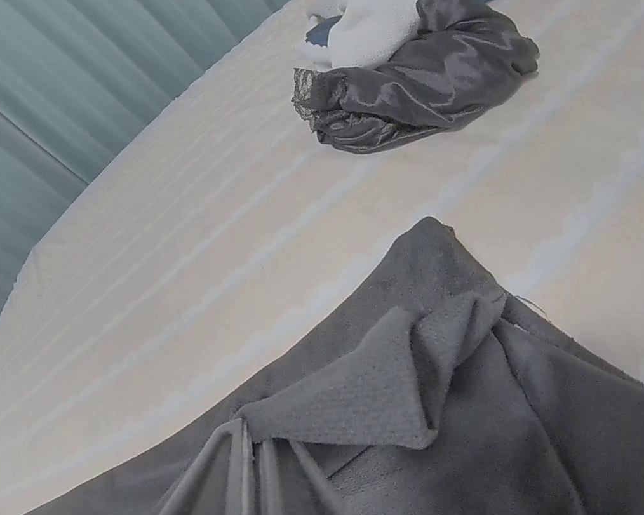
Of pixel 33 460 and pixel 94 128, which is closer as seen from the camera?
pixel 33 460

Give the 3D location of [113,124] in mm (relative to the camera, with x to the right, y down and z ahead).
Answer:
(-911, -608, 1218)

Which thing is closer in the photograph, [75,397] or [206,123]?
[75,397]

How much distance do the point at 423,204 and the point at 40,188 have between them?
1.735 meters

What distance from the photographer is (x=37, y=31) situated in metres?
0.831

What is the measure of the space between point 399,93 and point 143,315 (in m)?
0.330

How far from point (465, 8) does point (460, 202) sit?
0.547 feet

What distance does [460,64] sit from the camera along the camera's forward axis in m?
0.230

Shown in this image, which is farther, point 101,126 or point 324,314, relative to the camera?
point 101,126

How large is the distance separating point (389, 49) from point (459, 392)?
0.911ft

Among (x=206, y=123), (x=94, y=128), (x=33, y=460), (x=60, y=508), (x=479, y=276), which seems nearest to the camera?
(x=479, y=276)

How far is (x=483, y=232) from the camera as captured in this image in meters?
0.192

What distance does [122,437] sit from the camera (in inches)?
9.04

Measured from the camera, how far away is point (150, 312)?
0.319 metres

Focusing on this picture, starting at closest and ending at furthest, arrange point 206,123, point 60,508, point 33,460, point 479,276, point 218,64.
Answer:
point 479,276 → point 60,508 → point 33,460 → point 206,123 → point 218,64

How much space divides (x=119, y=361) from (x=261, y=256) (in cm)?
19.7

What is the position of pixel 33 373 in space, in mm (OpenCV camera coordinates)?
(-479, 205, 406)

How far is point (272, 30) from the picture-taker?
2.662 feet

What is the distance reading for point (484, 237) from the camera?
190 millimetres

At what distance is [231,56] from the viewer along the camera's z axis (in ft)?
3.034

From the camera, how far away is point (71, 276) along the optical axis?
0.557 meters

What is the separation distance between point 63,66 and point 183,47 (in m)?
0.526

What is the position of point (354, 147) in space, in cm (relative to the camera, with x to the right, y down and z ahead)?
(3.1, -9.8, 29.3)
